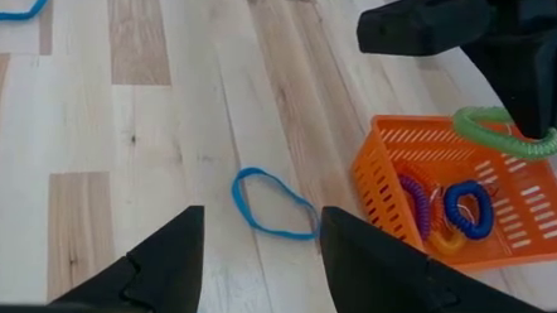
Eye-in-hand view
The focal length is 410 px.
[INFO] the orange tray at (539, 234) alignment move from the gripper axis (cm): right by 23.5, down by 11.4
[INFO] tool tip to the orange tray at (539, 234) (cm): 31.7
